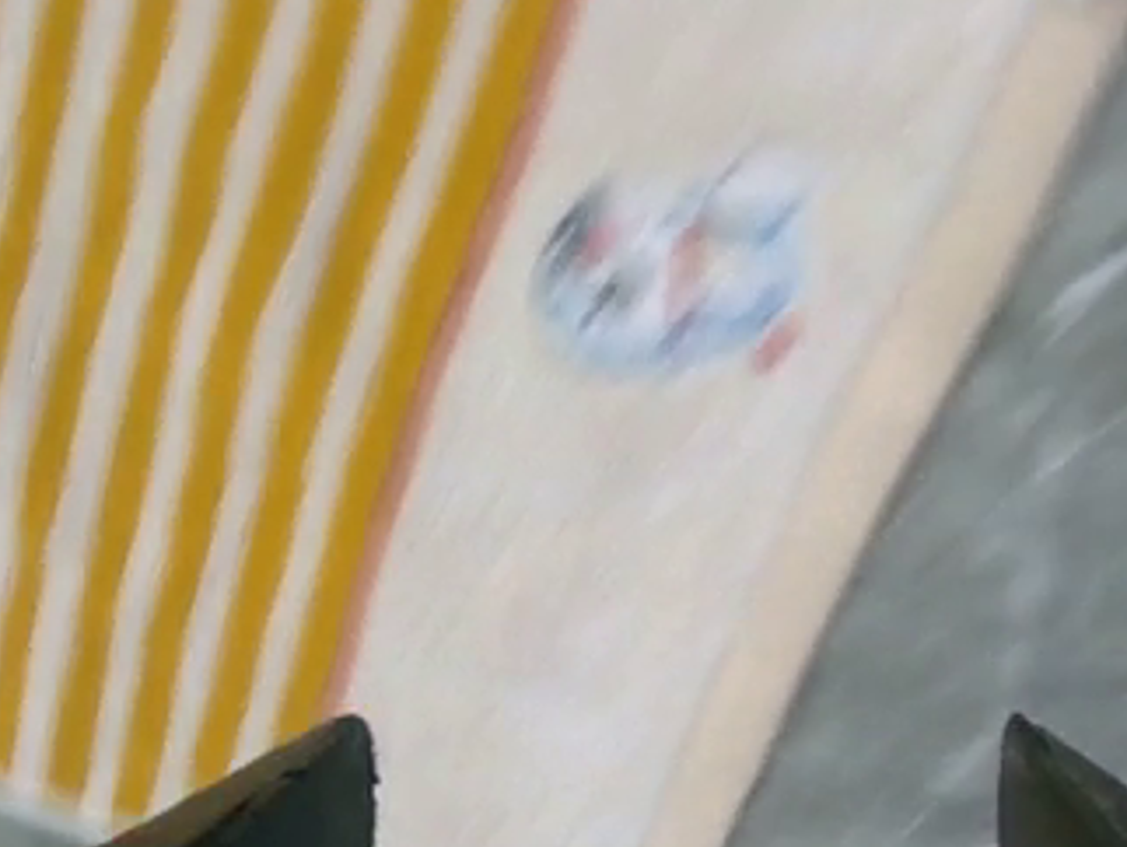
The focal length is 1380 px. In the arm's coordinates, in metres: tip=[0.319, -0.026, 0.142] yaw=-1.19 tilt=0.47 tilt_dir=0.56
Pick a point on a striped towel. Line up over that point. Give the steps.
Striped towel: pixel (106, 222)
Going straight down, the gripper lands at: (771, 407)
Error right in the image ≈ -0.131 m
Error up in the image ≈ 0.034 m
Image right, in the arm's axes = (cos(yaw), sin(yaw)) = (cos(-1.19), sin(-1.19)) = (0.372, -0.928)
Image up, in the arm's axes = (-sin(yaw), cos(yaw)) = (0.928, 0.372)
Move = error right · image right + error up · image up = -0.131 · (0.372, -0.928) + 0.034 · (0.928, 0.372) = (-0.017, 0.134) m
Target = tip + move = (0.319, -0.026) + (-0.017, 0.134) = (0.302, 0.108) m
Length of the move = √((-0.017)² + 0.134²) = 0.135 m
Lined up before moving (within 0.02 m)? 0.135 ≥ 0.02, so no
